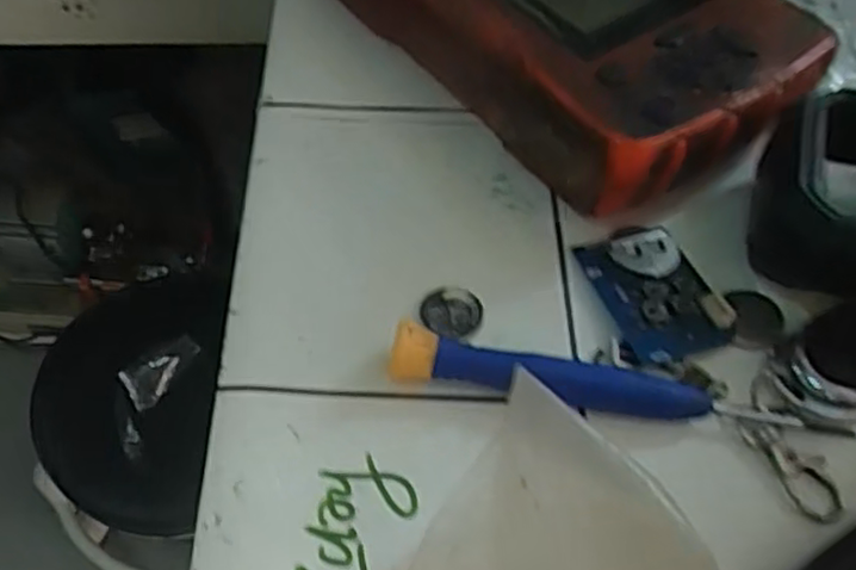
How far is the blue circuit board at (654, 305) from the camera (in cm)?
23.3
